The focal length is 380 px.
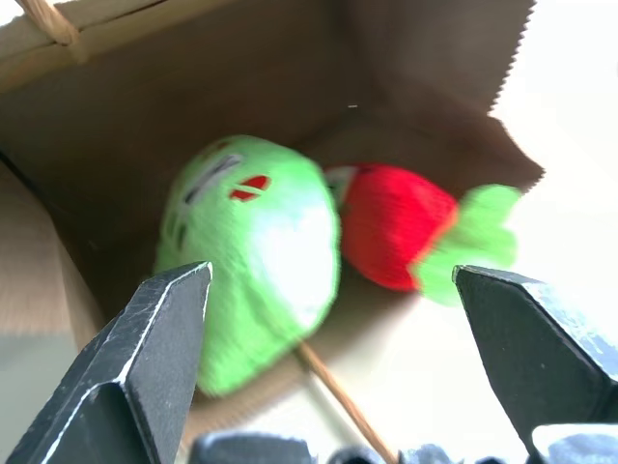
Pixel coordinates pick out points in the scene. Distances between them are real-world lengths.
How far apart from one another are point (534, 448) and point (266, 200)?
0.359 ft

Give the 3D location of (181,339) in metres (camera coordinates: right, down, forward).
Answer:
(-0.026, 0.023, 0.080)

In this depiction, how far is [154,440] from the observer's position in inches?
2.52

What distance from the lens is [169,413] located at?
0.071 metres

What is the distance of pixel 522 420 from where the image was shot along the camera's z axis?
0.077 m

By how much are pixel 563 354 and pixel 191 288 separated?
76mm

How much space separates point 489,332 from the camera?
9.0 cm

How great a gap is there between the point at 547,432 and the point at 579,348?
0.017 meters

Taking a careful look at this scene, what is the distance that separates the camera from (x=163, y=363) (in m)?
0.070

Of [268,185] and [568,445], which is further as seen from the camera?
[268,185]

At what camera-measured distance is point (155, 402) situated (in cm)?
6.5

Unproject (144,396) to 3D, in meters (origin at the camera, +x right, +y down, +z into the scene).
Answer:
(-0.026, 0.027, 0.062)

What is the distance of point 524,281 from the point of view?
80mm

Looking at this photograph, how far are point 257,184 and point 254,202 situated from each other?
1.1 centimetres

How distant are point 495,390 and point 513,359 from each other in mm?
13

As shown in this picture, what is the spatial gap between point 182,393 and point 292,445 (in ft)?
0.104

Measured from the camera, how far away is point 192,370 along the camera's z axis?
0.087 m

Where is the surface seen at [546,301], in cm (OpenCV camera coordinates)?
(4.6, 1.3, 7.3)

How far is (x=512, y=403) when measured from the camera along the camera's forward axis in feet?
0.266

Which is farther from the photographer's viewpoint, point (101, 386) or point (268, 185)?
point (268, 185)
